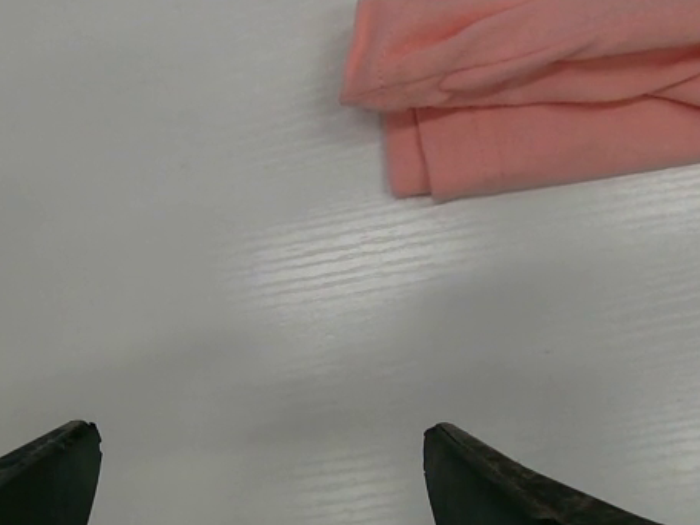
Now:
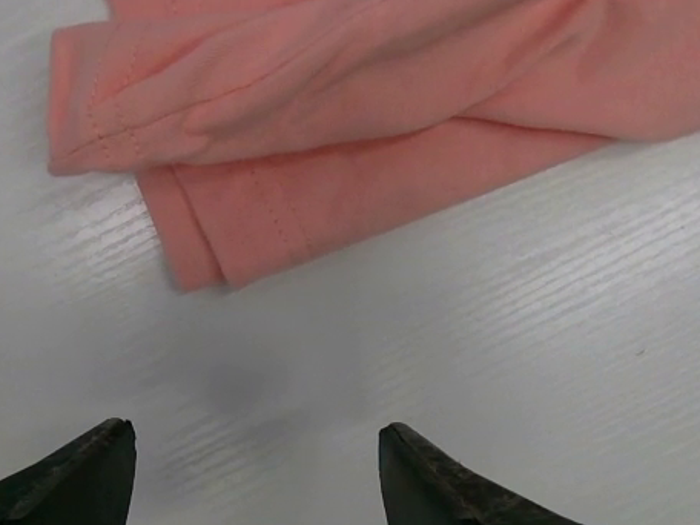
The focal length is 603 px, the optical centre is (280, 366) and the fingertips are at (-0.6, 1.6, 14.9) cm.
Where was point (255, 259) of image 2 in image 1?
[458, 179]
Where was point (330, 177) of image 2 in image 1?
[534, 126]
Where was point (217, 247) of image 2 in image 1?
[430, 166]
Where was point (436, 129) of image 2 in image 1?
[631, 104]
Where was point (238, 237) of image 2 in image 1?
[450, 159]
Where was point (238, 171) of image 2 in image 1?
[462, 111]
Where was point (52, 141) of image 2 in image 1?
[347, 83]
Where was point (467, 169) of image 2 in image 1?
[652, 141]
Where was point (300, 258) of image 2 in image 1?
[493, 186]
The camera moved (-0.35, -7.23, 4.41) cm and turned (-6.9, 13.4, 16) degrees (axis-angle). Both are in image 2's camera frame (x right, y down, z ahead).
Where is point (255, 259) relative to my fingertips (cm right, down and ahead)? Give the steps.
Match in image 1: (458, 179)
Lens distortion: small
Corrected for the turn = (458, 179) rotated by (6.9, -13.4, -16) degrees = (250, 80)
Shift in y = 80 - 259 = -179 px
Pixels from centre = 80 - 366 = -286 px
Depth = (focal length * move down - pixels from centre * move ahead) / shift = (603 * (-7.23) - (-286) * 4.41) / (-179) = (-4359.69 - (-1261.26)) / (-179) = -3098.43 / (-179) = 17.3 cm
Right of the camera = (x - centre x) * depth / focal length = (255 - 280) * 17.3 / 603 = -0.7 cm
Down from the camera = (y - centre y) * depth / focal length = (259 - 366) * 17.3 / 603 = -3.1 cm
From the fingertips = (right, down, depth) - fingertips = (-0.7, -3.1, 17.3) - (-0.6, 1.6, 14.9) = (-0.1, -4.7, 2.4) cm
If I closed now, would that point be between the fingertips? no
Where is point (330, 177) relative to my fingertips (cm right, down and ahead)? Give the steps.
Match in image 1: (534, 126)
Lens distortion: small
Corrected for the turn = (534, 126) rotated by (6.9, -13.4, -16) degrees = (308, 11)
Shift in y = 11 - 177 = -166 px
Pixels from centre = 11 - 366 = -355 px
Depth = (focal length * move down - pixels from centre * move ahead) / shift = (603 * (-7.23) - (-355) * 4.41) / (-166) = (-4359.69 - (-1565.55)) / (-166) = -2794.14 / (-166) = 16.8 cm
Right of the camera = (x - centre x) * depth / focal length = (330 - 280) * 16.8 / 603 = 1.4 cm
Down from the camera = (y - centre y) * depth / focal length = (177 - 366) * 16.8 / 603 = -5.3 cm
From the fingertips = (right, down, depth) - fingertips = (1.4, -5.3, 16.8) - (-0.6, 1.6, 14.9) = (2.0, -6.9, 1.9) cm
If I closed now, would that point be between the fingertips? no
